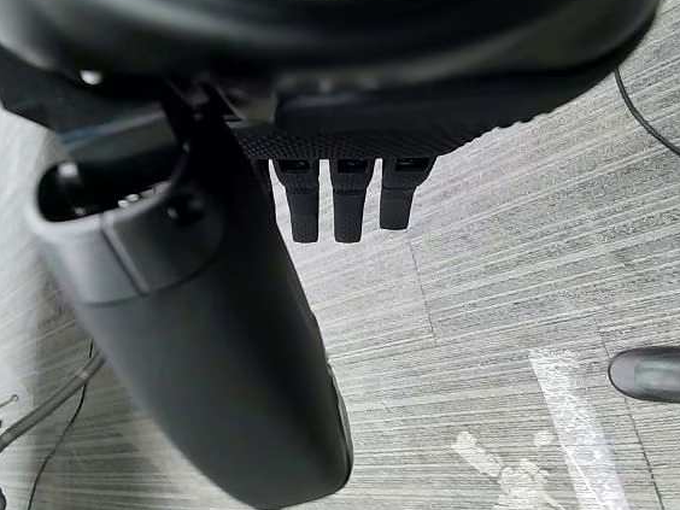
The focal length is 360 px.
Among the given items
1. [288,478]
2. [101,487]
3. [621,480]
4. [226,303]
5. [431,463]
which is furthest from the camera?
[101,487]

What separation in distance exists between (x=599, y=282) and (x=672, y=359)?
122 mm

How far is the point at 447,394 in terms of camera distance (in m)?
0.62

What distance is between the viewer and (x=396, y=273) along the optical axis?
2.284 feet

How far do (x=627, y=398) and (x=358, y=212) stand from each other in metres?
0.54

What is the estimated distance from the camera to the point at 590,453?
505mm

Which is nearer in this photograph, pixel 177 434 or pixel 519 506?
pixel 177 434

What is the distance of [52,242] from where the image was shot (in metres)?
0.05

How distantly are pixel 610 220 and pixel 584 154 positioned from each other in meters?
0.10

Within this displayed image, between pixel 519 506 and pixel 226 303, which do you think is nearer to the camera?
pixel 226 303

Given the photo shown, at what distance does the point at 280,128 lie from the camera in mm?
64

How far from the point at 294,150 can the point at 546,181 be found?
0.59 metres

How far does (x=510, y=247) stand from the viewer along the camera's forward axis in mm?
588

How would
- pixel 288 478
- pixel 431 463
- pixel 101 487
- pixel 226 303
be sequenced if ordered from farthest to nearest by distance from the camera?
pixel 101 487
pixel 431 463
pixel 288 478
pixel 226 303

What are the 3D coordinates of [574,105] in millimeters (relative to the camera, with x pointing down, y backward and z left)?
(-225, -555, -353)

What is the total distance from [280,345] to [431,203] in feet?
2.10

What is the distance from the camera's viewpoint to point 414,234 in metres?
0.68

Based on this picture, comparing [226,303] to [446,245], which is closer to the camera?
[226,303]

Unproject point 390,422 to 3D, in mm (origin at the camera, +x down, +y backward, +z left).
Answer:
(311, -670, -91)

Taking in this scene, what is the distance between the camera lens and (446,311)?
63.5 cm

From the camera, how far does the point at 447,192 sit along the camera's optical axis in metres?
0.65

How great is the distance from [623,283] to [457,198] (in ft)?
0.88

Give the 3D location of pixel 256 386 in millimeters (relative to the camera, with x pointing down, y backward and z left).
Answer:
(22, -61, 14)
